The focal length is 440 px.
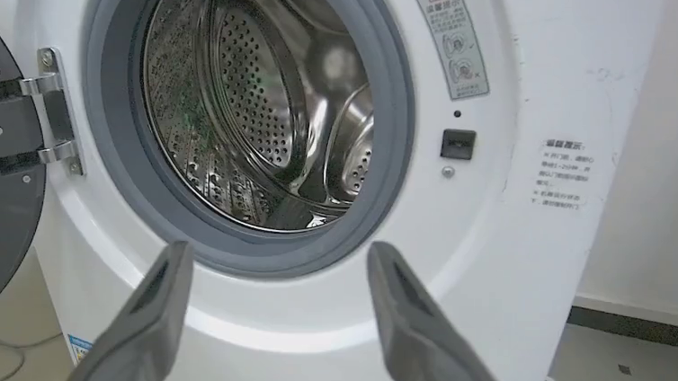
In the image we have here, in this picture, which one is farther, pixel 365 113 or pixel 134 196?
pixel 365 113

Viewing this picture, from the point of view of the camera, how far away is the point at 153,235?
483mm

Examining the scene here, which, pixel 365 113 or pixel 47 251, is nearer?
pixel 47 251

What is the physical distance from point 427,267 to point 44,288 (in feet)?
3.094

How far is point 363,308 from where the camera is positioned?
42.4cm

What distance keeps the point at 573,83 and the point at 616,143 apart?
0.047 m

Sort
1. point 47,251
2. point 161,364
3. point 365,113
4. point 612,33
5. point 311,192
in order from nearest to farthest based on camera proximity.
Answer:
1. point 161,364
2. point 612,33
3. point 47,251
4. point 365,113
5. point 311,192

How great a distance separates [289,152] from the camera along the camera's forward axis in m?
0.808

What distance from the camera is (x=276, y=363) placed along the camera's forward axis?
1.534 feet

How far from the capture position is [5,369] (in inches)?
27.54

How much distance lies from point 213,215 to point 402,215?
0.816 ft

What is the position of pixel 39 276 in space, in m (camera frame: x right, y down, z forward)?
(-0.730, 0.206, 0.969)

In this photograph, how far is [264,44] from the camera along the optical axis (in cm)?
75.0

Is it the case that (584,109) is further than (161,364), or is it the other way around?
(584,109)

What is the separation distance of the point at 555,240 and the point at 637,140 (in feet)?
1.730

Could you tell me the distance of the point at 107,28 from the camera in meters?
0.402

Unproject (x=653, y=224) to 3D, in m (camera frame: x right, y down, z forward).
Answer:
(0.507, 0.057, 0.786)

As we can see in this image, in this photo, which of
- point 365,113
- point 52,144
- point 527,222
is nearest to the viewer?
point 527,222

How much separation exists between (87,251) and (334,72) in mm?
464

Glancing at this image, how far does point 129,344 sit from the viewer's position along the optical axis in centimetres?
7.5

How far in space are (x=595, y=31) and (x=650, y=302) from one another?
0.738 metres

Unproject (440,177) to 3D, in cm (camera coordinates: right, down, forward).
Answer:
(7.7, -1.0, 36.0)

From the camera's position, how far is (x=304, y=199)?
0.808m
